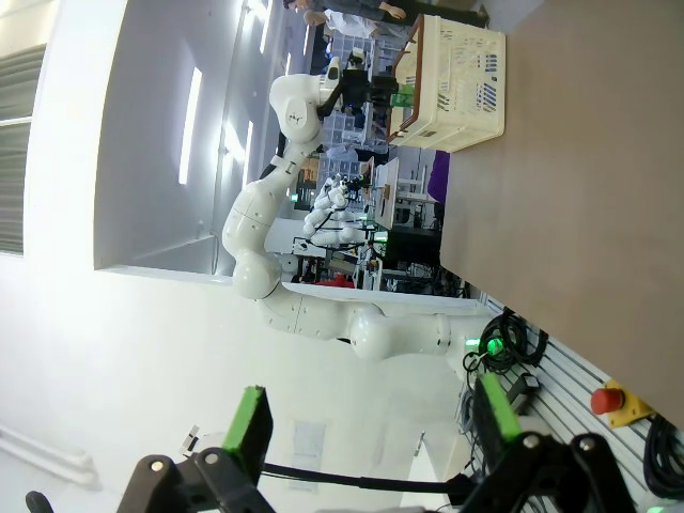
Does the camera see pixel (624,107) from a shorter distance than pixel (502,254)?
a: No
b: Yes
b
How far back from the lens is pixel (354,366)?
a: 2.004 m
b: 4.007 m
a
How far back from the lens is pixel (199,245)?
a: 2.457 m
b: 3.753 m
b
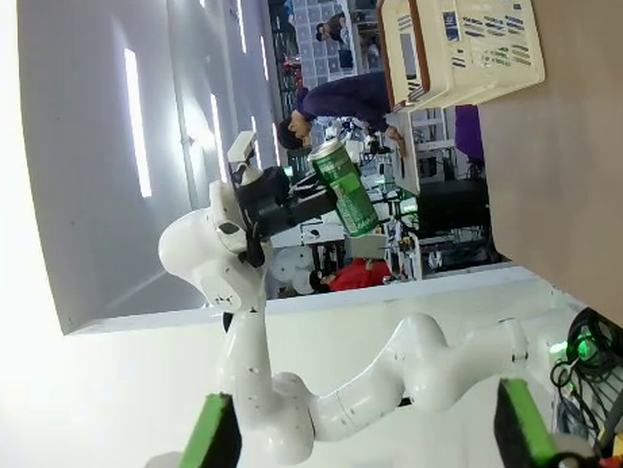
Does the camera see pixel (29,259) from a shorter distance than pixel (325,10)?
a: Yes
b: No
a
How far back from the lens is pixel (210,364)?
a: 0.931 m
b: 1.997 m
b
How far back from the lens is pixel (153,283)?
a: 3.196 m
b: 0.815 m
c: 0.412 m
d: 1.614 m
a
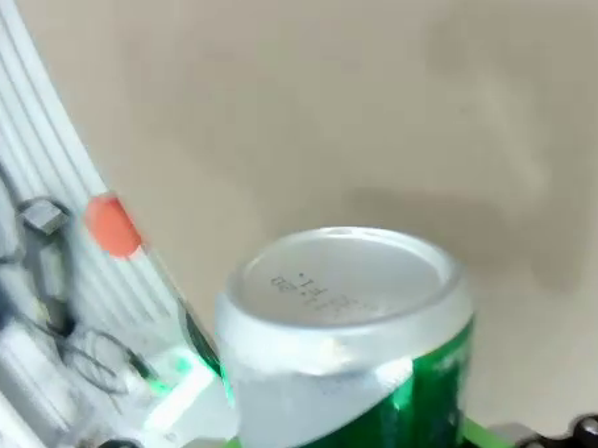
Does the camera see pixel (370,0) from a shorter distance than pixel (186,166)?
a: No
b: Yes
b
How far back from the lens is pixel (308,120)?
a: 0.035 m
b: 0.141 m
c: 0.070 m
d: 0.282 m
b
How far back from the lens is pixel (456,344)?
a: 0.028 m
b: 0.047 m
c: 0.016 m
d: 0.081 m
d
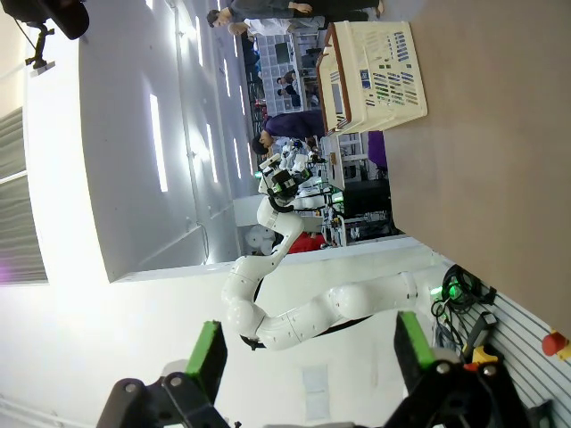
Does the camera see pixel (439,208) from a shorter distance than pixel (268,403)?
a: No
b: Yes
b
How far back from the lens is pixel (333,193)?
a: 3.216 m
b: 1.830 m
a
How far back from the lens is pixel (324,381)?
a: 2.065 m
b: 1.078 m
a
